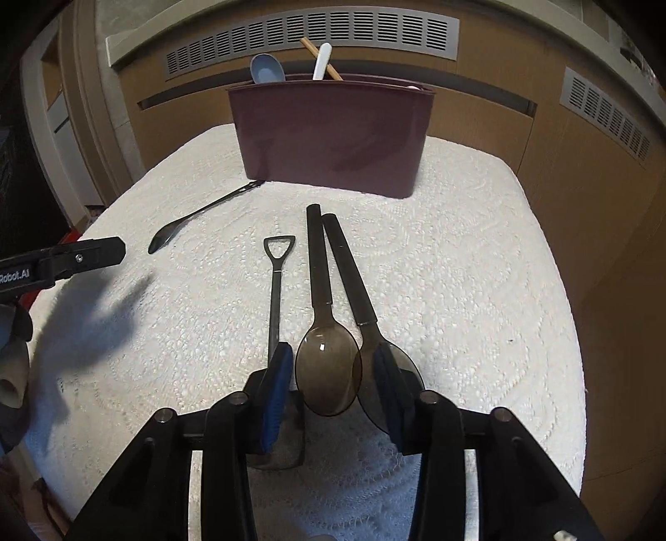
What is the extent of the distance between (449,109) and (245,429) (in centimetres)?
46.3

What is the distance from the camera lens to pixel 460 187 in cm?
24.5

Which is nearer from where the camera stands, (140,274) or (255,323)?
(255,323)

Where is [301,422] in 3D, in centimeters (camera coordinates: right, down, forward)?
(-1.4, 6.6, 10.7)

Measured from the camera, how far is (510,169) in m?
0.304

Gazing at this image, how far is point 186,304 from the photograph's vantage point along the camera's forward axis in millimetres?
151

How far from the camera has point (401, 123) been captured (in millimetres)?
168

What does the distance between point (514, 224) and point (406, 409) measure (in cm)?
23.1

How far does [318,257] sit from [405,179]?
0.112 m

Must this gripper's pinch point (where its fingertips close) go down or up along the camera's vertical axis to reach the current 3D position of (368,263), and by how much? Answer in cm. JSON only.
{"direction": "up", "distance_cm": 4.9}

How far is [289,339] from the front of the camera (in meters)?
0.137

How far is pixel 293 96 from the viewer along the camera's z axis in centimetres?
17.0

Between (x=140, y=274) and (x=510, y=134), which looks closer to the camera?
(x=140, y=274)

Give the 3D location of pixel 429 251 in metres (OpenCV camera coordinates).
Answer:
(0.073, -0.023, 0.180)

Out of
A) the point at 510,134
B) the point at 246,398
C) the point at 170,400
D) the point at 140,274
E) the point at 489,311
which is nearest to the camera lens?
the point at 246,398

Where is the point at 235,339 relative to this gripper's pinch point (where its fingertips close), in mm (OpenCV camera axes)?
(-55, -4, 7)

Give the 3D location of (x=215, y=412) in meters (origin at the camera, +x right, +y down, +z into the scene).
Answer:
(-0.036, 0.041, 0.067)

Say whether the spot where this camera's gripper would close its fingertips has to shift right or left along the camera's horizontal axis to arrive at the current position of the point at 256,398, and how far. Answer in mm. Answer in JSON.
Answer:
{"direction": "left", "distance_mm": 27}

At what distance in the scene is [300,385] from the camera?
117mm

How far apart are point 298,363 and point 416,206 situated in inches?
6.72

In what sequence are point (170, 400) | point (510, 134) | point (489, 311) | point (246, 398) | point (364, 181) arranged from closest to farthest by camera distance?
1. point (246, 398)
2. point (170, 400)
3. point (489, 311)
4. point (364, 181)
5. point (510, 134)

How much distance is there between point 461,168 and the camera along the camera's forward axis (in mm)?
279

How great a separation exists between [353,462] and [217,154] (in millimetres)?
386

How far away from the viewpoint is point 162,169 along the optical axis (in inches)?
11.87

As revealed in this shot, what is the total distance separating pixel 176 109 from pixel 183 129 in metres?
0.058

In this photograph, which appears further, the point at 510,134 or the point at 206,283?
the point at 510,134

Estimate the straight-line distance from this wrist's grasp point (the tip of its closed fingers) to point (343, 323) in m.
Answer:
0.020
